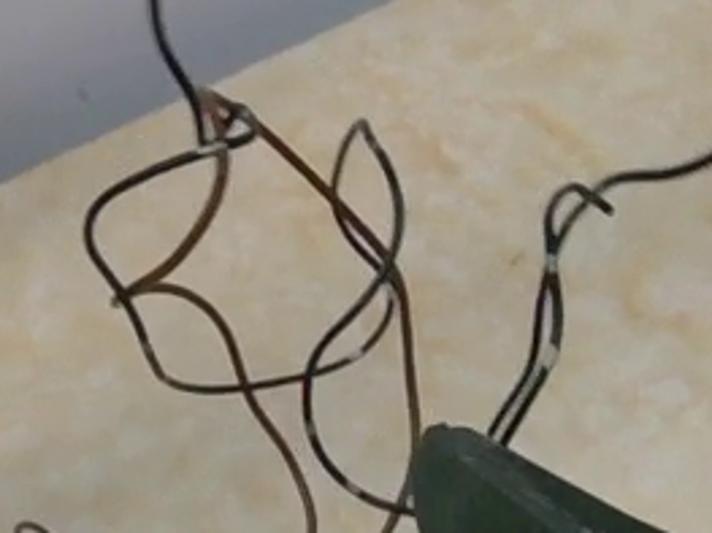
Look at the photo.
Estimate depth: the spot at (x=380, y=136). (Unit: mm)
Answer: 592 mm.
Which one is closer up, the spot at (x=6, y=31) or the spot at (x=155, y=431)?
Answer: The spot at (x=155, y=431).
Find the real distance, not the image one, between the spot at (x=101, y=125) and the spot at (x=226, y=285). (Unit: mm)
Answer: 197 mm.
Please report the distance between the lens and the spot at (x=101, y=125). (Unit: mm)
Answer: 682 mm.
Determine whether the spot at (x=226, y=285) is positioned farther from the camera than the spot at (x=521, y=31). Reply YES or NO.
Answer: NO.
